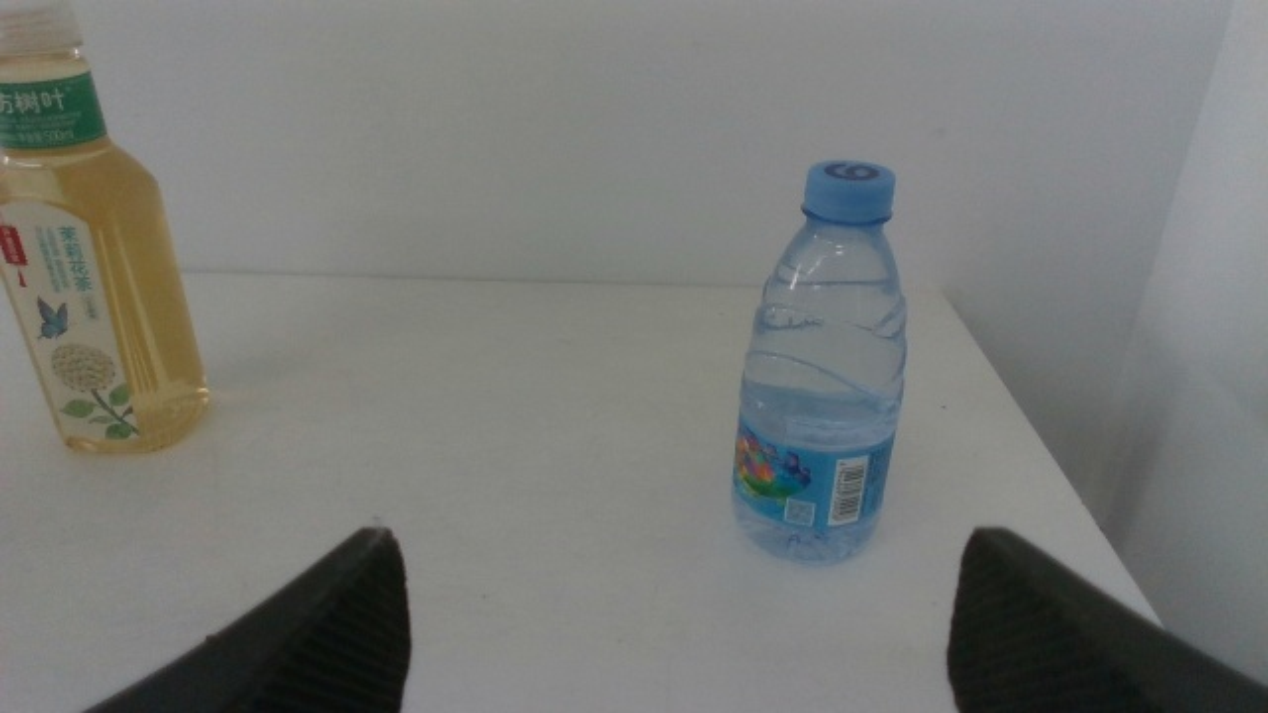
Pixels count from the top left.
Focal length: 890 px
(1) Across, is the bottle at (825, 359) bigger than 10cm? Answer yes or no.
Solution: no
(2) From the image, estimate how long the bottle at (825, 359) really is. (in cm)
Solution: 16.1
